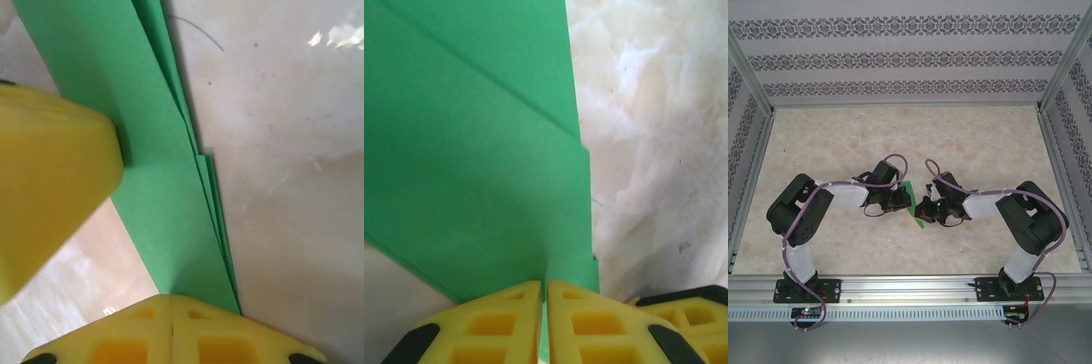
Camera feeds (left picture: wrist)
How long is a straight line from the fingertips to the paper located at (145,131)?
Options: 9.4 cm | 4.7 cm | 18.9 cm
4.7 cm
